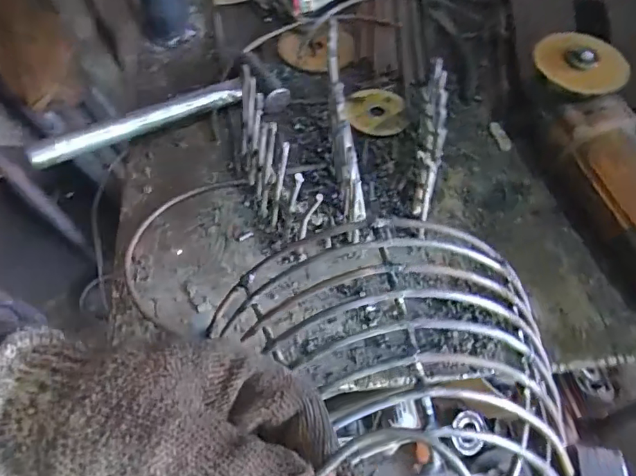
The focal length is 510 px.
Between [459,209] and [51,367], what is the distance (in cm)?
37.0

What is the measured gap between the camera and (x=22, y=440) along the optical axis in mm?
194

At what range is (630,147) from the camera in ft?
1.375

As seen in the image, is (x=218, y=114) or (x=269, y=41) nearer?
(x=218, y=114)

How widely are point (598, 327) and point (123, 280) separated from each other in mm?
388

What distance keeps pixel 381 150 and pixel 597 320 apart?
9.67 inches

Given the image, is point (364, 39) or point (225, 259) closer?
point (225, 259)

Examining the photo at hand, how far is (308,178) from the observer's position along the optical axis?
0.478m

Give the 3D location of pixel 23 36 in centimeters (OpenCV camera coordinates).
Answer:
(-49.8, -34.0, 85.5)

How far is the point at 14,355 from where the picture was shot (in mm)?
208

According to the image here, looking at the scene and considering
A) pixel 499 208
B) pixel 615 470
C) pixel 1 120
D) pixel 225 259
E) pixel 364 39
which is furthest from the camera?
pixel 1 120

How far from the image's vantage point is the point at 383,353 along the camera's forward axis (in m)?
0.388

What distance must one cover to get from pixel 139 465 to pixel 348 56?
48.0cm

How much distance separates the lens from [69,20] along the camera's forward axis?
3.524ft

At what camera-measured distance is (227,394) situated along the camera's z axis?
0.210 m

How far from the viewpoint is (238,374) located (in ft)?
0.699

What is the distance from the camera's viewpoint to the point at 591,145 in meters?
0.433

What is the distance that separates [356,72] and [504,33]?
7.38 inches

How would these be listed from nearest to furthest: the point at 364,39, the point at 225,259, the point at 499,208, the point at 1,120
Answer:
the point at 225,259 → the point at 499,208 → the point at 364,39 → the point at 1,120

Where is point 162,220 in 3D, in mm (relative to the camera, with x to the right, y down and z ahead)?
(-136, -15, 442)

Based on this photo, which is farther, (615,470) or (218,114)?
(615,470)

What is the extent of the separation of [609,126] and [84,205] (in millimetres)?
1486

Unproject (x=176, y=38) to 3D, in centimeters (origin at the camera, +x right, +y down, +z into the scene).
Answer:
(-16.0, -22.6, 57.2)
